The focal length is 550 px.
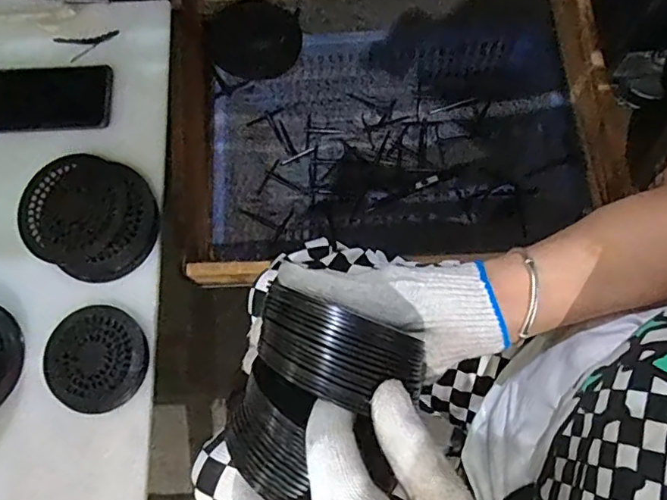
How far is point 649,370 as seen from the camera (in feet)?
0.849

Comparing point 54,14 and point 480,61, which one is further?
point 480,61

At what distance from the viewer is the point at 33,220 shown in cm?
58.3

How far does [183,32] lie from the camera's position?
721mm

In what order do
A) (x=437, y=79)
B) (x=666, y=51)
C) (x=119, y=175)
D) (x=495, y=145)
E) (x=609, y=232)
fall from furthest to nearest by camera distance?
(x=666, y=51), (x=437, y=79), (x=495, y=145), (x=119, y=175), (x=609, y=232)

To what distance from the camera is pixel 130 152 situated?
1.986 ft

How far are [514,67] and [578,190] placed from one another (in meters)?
0.229

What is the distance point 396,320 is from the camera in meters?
0.348

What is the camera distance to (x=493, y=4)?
80.6 centimetres

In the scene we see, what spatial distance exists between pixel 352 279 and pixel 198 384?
67.3 centimetres

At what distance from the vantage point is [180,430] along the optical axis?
94.8 cm

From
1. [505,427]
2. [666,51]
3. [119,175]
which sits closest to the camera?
[505,427]

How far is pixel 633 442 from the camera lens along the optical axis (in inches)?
10.01

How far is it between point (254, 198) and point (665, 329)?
0.564 metres

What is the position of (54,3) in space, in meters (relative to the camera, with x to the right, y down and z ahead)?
(-0.318, -0.282, 0.631)

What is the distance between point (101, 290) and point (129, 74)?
0.794ft

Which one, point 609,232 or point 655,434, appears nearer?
point 655,434

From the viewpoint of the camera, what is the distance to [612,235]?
1.194ft

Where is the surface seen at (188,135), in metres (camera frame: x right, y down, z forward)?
(-0.184, -0.147, 0.701)

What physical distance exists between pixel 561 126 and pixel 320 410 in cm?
58.6

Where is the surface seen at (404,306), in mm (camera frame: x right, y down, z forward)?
(45, 36, 346)

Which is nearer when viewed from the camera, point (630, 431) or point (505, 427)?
point (630, 431)

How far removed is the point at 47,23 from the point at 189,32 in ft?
0.557
